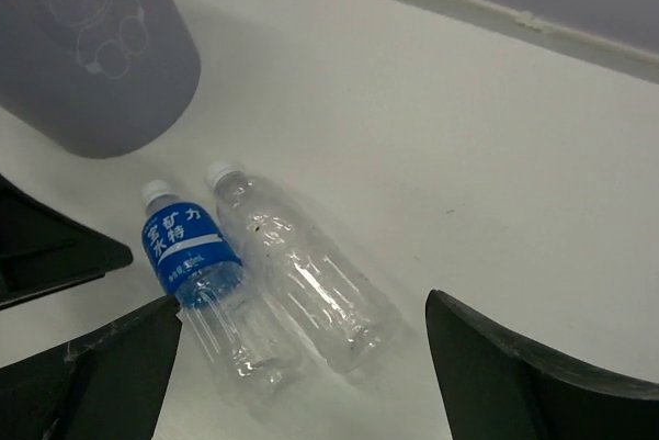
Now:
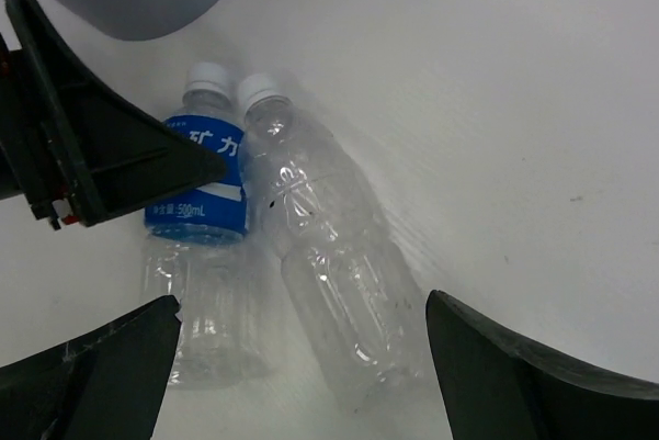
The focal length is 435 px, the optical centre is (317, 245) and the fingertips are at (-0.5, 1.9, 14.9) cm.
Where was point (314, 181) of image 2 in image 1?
[276, 216]
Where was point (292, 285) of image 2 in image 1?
[277, 288]
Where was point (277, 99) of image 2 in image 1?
[234, 174]
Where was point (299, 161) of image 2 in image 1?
[261, 207]
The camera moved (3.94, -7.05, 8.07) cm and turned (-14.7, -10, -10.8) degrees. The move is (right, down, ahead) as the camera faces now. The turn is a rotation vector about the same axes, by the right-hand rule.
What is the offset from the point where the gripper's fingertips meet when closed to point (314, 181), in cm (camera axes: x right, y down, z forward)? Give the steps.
In image 1: (276, 216)
Lens distortion: small
With the camera's turn undone = (276, 216) rotated by (14.7, 10, 10.8) degrees = (369, 99)
Parallax in y = 99 - 181 = -82 px
Pixels from centre = 99 - 245 = -146 px
Depth = (focal length * move down - pixels from centre * move ahead) / parallax = (435 * (-7.05) - (-146) * 8.07) / (-82) = (-3066.75 - (-1178.22)) / (-82) = -1888.53 / (-82) = 23.0 cm
Right of the camera = (x - centre x) * depth / focal length = (314 - 317) * 23.0 / 435 = -0.2 cm
Down from the camera = (y - centre y) * depth / focal length = (181 - 245) * 23.0 / 435 = -3.4 cm
From the fingertips = (right, down, depth) - fingertips = (-0.2, -3.4, 23.0) - (-0.5, 1.9, 14.9) = (0.3, -5.3, 8.1) cm
Between the fingers? no
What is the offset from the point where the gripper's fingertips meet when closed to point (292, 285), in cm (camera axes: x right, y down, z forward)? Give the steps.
In image 1: (277, 288)
Lens distortion: small
With the camera's turn undone = (277, 288) rotated by (14.7, 10, 10.8) degrees = (356, 175)
Parallax in y = 175 - 285 = -110 px
Pixels from centre = 175 - 245 = -70 px
Depth = (focal length * move down - pixels from centre * move ahead) / parallax = (435 * (-7.05) - (-70) * 8.07) / (-110) = (-3066.75 - (-564.9)) / (-110) = -2501.85 / (-110) = 22.7 cm
Right of the camera = (x - centre x) * depth / focal length = (292 - 317) * 22.7 / 435 = -1.3 cm
Down from the camera = (y - centre y) * depth / focal length = (285 - 245) * 22.7 / 435 = 2.1 cm
From the fingertips = (right, down, depth) - fingertips = (-1.3, 2.1, 22.7) - (-0.5, 1.9, 14.9) = (-0.8, 0.2, 7.8) cm
Between the fingers? no
